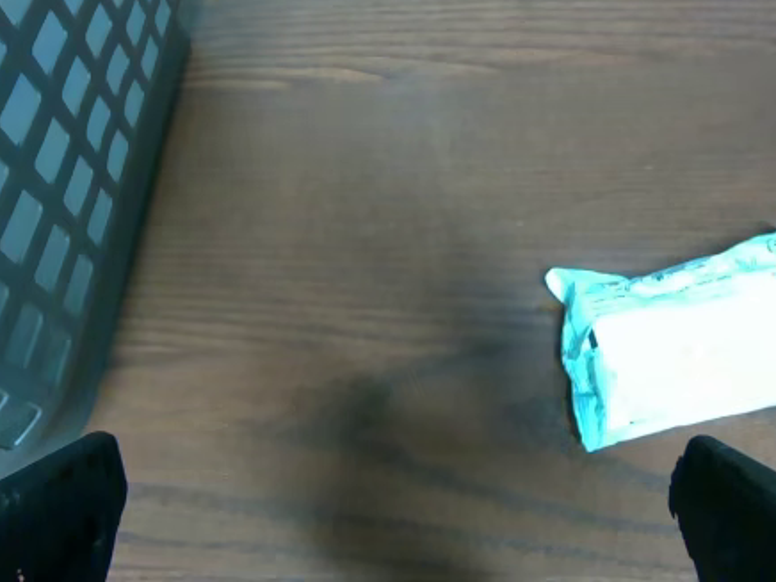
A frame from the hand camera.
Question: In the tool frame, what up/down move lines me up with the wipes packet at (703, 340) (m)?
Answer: 0.062 m down

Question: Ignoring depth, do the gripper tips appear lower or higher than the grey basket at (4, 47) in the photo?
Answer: lower

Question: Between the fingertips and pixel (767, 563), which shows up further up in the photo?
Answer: the fingertips

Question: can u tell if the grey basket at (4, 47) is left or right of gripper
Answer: left

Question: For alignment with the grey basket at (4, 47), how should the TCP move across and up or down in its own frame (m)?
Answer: 0.136 m left / 0.052 m up

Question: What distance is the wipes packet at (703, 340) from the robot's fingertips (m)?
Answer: 0.192 m

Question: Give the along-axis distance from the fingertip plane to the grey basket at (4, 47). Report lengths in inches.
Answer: 5.5 in

